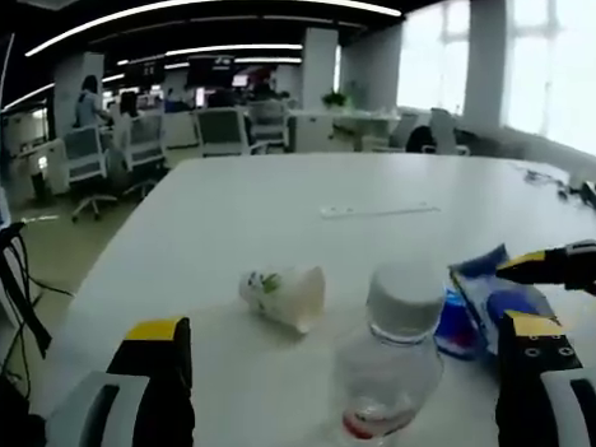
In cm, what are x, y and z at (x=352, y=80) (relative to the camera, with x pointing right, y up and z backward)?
(120.5, 337.7, -567.4)

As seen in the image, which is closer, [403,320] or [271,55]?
[403,320]

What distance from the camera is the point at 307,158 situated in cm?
100.4

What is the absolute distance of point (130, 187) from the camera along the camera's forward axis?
2.514 m

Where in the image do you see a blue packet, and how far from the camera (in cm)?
[483,294], 24.2 cm

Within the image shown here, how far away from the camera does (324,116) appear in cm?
311.1

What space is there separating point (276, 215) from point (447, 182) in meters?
0.580

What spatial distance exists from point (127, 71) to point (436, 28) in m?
4.298

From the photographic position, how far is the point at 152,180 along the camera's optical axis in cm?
266.5

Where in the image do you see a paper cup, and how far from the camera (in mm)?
(285,292), 269 mm

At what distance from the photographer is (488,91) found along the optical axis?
2209 mm

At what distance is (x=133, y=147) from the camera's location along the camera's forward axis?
7.590ft

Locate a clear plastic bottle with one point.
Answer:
[390, 372]

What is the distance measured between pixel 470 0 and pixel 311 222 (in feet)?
12.259

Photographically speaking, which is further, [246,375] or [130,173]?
[130,173]

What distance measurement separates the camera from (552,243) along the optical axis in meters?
0.404

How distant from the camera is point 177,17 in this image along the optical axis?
3553mm

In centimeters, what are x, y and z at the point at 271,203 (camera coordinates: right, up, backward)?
(-6.0, 4.6, -62.0)

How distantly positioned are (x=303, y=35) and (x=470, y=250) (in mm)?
6293

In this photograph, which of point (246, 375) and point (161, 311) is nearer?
point (246, 375)

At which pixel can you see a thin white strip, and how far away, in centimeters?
[380, 212], 57.2 centimeters
